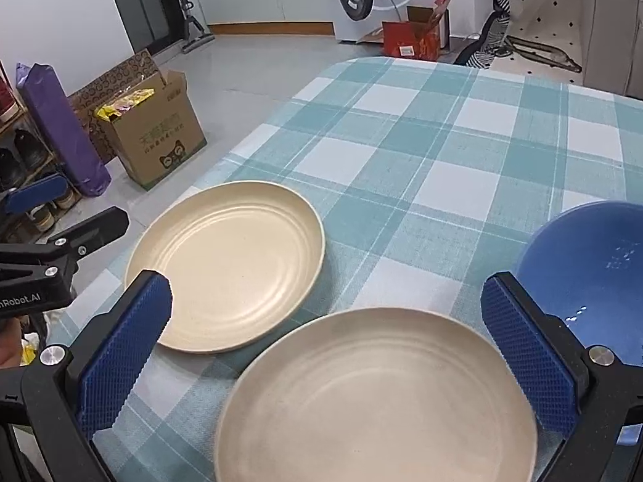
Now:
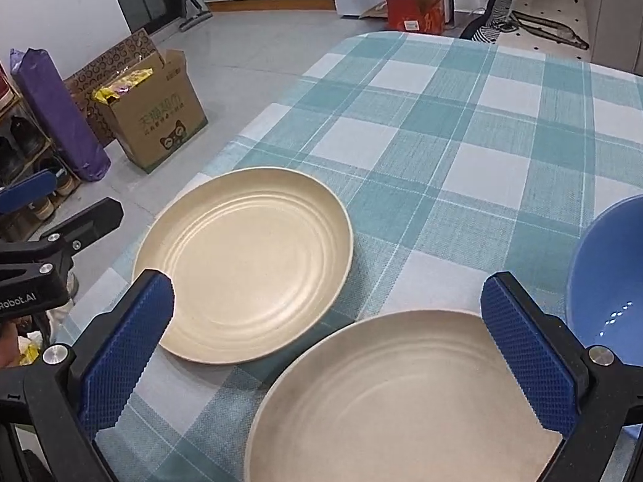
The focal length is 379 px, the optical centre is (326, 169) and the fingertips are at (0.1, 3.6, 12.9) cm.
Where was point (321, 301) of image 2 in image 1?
[293, 300]
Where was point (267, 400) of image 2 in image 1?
[237, 386]
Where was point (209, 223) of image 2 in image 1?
[198, 230]
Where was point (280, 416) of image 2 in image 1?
[250, 403]
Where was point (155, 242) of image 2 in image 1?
[147, 247]
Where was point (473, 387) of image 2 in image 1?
[430, 381]
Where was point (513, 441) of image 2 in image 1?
[470, 434]
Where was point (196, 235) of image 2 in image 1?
[185, 241]
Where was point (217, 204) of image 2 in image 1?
[205, 214]
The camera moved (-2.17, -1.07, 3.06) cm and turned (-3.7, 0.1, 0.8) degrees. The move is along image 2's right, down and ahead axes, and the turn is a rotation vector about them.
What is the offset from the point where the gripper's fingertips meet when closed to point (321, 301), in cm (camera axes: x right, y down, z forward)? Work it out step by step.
Match in image 1: (293, 300)
Lens distortion: small
With the camera's turn undone = (293, 300) rotated by (3.7, -0.1, -0.8) degrees = (295, 274)
Shift in y = 274 - 301 = -27 px
Pixels from centre = 274 - 169 = 105 px
Depth = (focal length * move down - pixels from centre * move ahead) / shift = (379 * (-1.07) - 105 * 3.06) / (-27) = (-405.53 - 321.3) / (-27) = -726.83 / (-27) = 26.9 cm
Right of the camera ≈ -0.4 cm
Down from the camera ≈ 9.7 cm
Offset = (right, down, depth) - fingertips = (-0.4, 9.7, 26.9) - (0.1, 3.6, 12.9) = (-0.5, 6.1, 14.0) cm
Would closing now pinch that exact spot? no
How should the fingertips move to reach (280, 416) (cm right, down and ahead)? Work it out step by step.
Match in image 1: (250, 403)
Lens distortion: too large to triangulate
Estimated depth ≈ 20.3 cm
Right of the camera ≈ -3.0 cm
Down from the camera ≈ 15.8 cm
Offset = (right, down, depth) - fingertips = (-3.0, 15.8, 20.3) - (0.1, 3.6, 12.9) = (-3.1, 12.2, 7.4) cm
Would closing now pinch that exact spot? no
